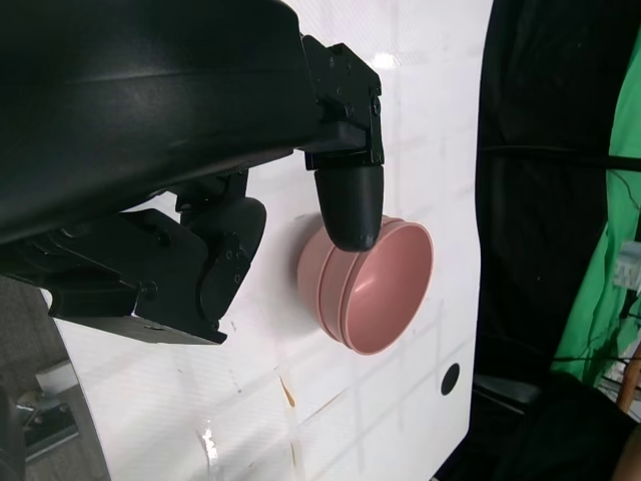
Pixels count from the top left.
The surface at 353,405 is more remote from the camera than the surface at 278,327 by 120 millimetres.
The surface at 570,434 is more remote from the camera than the surface at 180,77 by 763 millimetres.
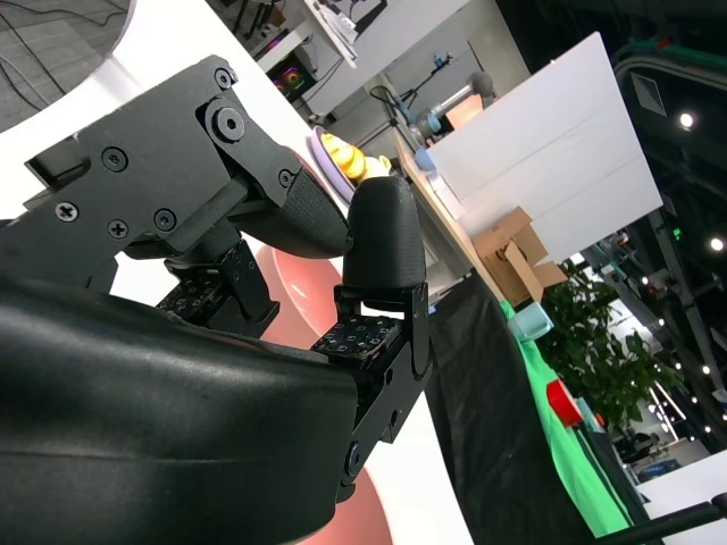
The surface at 656,301 is more remote from the camera than the surface at 264,445 by 4253 millimetres.
The surface at 693,315 is more remote from the camera than the surface at 414,140 by 2221 millimetres.
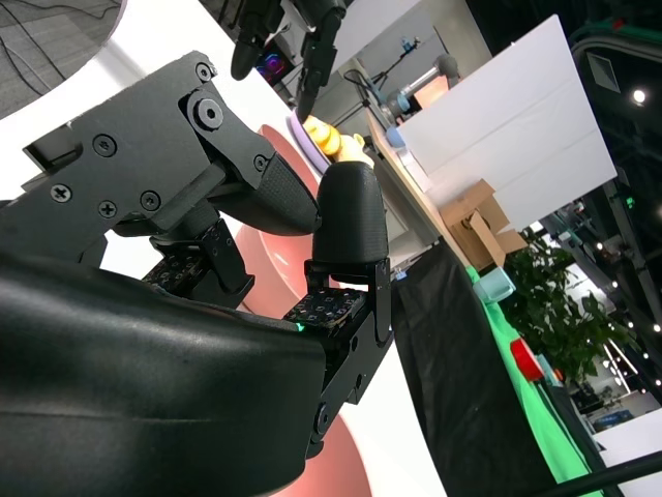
The surface at 428,114 is more remote from the camera than the surface at 486,304 by 874 millimetres.
The surface at 438,331 is more remote from the camera than the surface at 84,155 by 956 millimetres.
